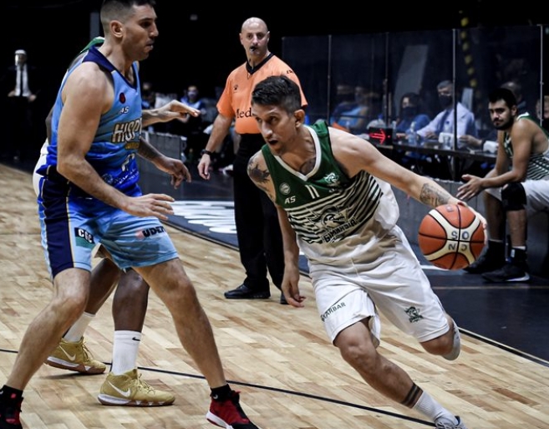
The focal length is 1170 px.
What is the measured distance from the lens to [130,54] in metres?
4.61

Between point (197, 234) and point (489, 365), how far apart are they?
17.2ft

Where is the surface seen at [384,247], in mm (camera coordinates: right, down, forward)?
(420, 124, 4453)

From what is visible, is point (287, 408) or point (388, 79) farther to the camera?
point (388, 79)

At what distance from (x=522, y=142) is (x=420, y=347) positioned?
8.65ft

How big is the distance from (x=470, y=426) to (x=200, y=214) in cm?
774

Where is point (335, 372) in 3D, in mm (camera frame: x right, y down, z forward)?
(296, 765, 5663)

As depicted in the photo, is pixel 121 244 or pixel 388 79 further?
pixel 388 79

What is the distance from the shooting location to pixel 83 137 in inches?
174

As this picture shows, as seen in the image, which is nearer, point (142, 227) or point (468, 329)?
point (142, 227)

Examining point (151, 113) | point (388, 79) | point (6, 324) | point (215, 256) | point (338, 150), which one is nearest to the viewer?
point (338, 150)

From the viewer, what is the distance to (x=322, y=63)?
41.5 ft

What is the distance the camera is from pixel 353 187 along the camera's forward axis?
4.39 metres

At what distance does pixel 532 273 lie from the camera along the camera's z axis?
8.79 m

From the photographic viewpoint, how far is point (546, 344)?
6.36 m

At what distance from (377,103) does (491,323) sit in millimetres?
5094

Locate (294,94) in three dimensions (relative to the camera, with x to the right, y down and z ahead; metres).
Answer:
(0.07, -0.44, 4.28)

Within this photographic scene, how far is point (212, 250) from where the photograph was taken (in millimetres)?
9855

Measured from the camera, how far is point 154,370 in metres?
5.65

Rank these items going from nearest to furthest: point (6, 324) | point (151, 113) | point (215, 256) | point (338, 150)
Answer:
point (338, 150), point (151, 113), point (6, 324), point (215, 256)

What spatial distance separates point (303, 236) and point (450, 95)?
624cm

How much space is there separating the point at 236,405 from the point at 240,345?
167 cm

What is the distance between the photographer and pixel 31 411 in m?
4.86
